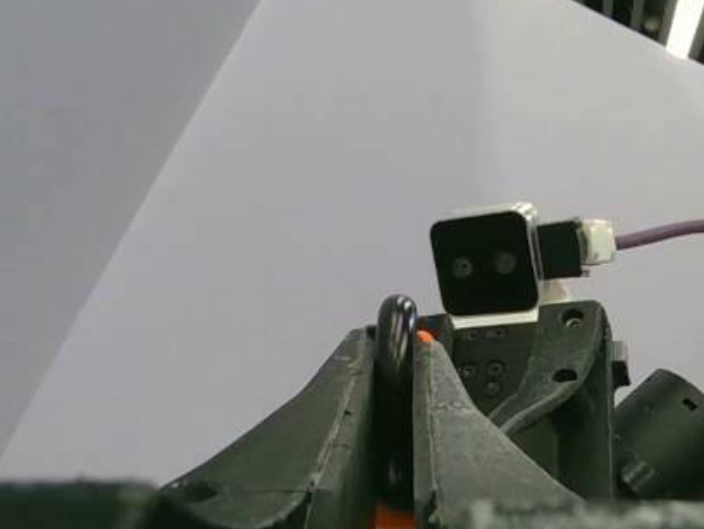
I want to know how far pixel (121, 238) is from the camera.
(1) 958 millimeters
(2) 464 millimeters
(1) 958 millimeters
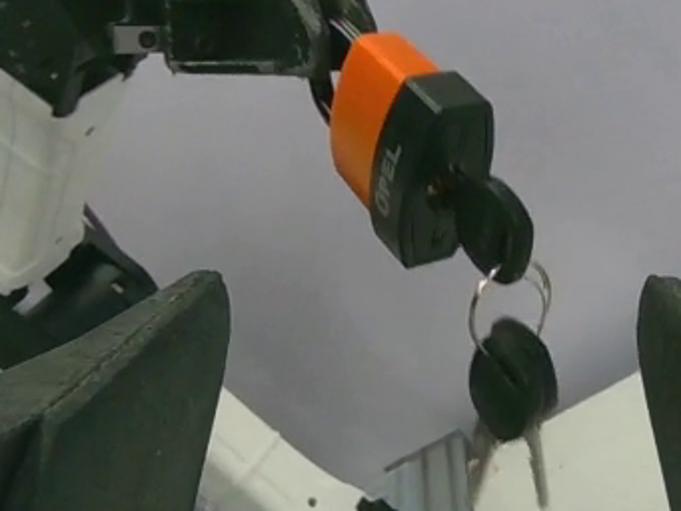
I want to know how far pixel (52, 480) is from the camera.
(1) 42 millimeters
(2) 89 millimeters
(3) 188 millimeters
(2) 89 millimeters
